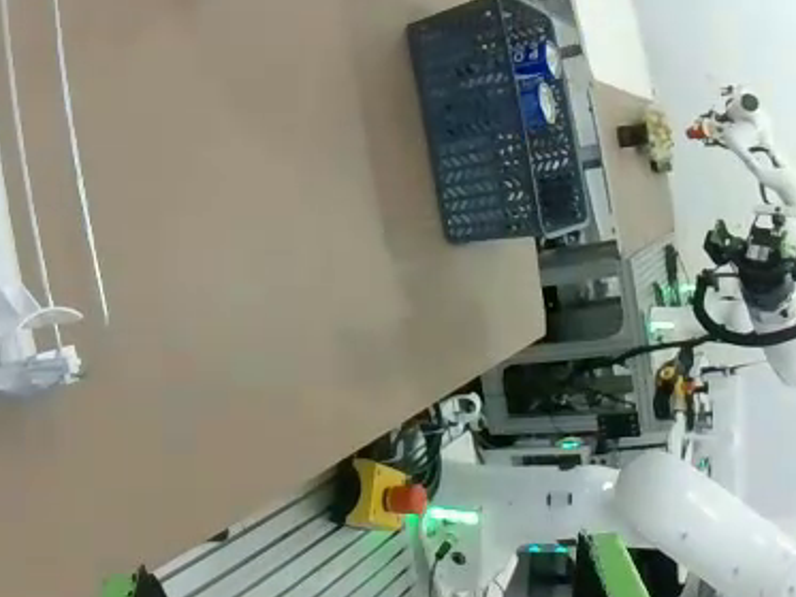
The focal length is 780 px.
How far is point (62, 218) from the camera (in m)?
0.473
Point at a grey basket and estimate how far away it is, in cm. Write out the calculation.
Pixel: (511, 184)
Opposite edges: (475, 1), (520, 236)
Size in pixels = √((520 - 475)² + (236 - 1)²) = 239 px
Actual size ≈ 27.6 cm
Distance from the camera = focal length · actual size / size in pixels = 780 · 27.6 / 239 = 90.1 cm
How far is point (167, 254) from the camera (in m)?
0.549
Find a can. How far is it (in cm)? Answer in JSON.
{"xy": [538, 56], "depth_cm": 94.2}
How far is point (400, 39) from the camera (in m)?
0.871
